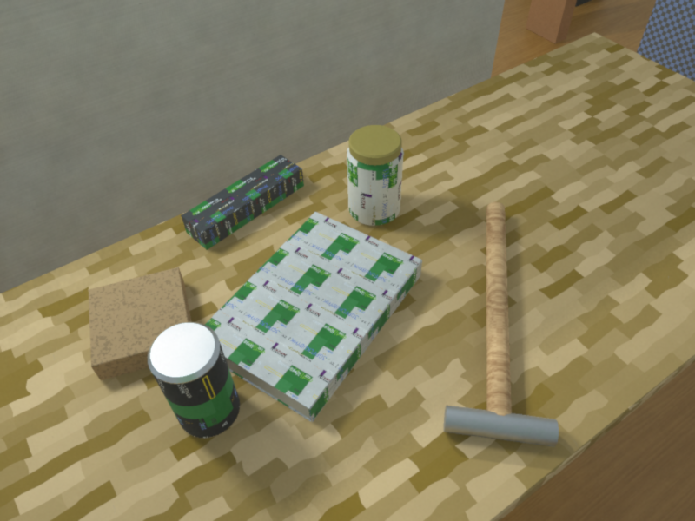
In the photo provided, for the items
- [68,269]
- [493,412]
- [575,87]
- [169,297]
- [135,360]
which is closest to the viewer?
[493,412]

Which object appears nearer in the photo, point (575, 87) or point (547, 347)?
point (547, 347)

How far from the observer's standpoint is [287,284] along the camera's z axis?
692mm

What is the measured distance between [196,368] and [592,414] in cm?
40.8

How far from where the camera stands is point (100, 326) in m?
0.657

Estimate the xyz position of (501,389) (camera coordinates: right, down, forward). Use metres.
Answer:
(0.161, 0.134, 0.600)

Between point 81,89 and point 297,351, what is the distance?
566mm

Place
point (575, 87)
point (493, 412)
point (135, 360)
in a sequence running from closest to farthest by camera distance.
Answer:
point (493, 412), point (135, 360), point (575, 87)

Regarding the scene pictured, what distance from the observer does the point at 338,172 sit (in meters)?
0.874

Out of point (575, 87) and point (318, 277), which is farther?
point (575, 87)

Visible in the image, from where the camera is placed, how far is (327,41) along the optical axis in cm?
109.1

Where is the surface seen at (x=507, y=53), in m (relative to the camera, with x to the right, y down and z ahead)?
(0.714, -0.923, 2.565)

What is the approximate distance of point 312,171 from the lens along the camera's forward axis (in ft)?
2.876

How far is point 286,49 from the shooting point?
105.1cm

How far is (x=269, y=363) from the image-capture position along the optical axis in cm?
62.1

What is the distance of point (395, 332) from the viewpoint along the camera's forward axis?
68.0cm

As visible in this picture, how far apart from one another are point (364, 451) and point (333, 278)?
0.208m

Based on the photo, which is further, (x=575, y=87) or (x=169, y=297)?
(x=575, y=87)

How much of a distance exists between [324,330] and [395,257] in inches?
5.42

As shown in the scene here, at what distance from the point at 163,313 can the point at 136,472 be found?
17.6cm

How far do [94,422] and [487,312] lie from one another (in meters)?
0.453

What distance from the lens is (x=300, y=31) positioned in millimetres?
1044

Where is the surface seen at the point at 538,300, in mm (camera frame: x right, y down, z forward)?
(234, 48, 706)
